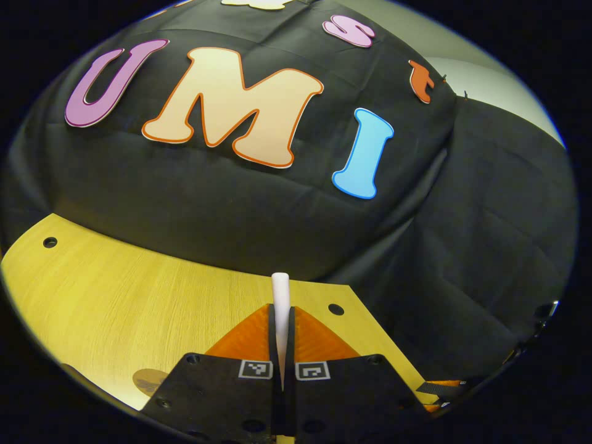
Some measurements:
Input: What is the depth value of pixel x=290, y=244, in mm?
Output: Estimated at 577 millimeters.
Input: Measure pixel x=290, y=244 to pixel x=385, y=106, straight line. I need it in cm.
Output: About 57.3 centimeters.
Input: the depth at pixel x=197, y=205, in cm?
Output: Its depth is about 42.4 centimeters.
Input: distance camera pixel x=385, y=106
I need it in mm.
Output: It's roughly 467 millimeters from the lens.
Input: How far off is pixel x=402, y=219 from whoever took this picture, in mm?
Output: Its depth is about 684 millimeters.
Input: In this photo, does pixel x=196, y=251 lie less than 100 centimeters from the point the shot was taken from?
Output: yes
